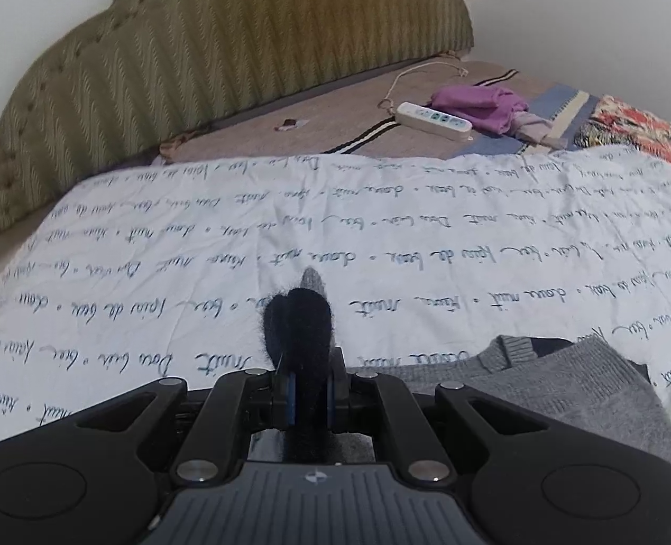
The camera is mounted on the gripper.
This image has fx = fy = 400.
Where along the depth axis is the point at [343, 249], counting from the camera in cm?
41.1 cm
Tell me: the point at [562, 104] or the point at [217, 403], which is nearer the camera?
The point at [217, 403]
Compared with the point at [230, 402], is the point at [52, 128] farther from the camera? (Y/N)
Y
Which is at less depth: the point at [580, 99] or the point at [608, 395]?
The point at [608, 395]
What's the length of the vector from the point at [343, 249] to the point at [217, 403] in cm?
33.6 cm
